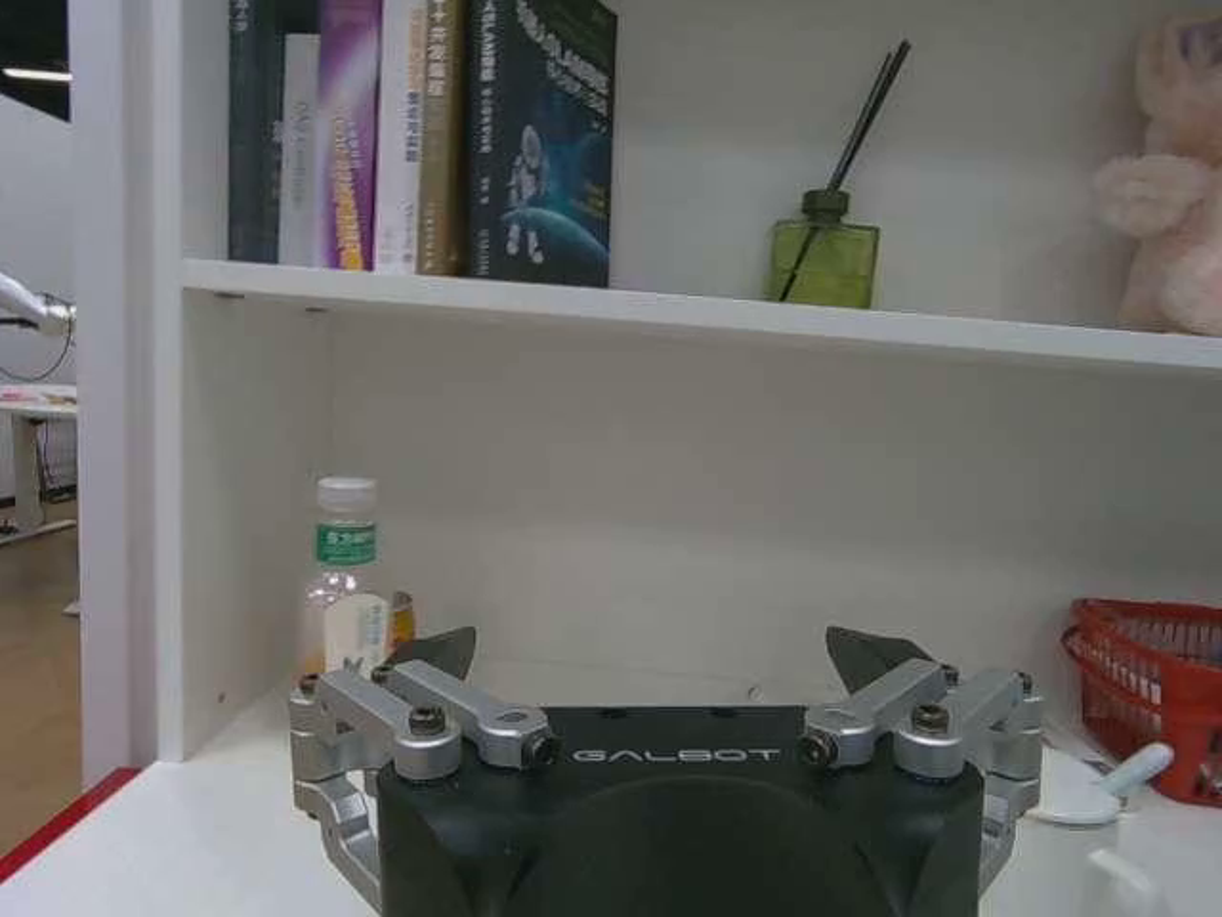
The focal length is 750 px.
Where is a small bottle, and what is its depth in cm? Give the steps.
Location: (837, 253)
Endpoints: (774, 242), (877, 251)
Size in the image = sqrt((877 - 774)**2 + (251 - 242)**2) = 103 px
True size ~ 8.7 cm
Distance from the camera = focal length * true size / size in the image = 750 * 8.7 / 103 = 63.3 cm
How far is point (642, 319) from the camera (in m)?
0.462
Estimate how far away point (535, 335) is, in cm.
70.3
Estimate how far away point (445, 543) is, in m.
0.736
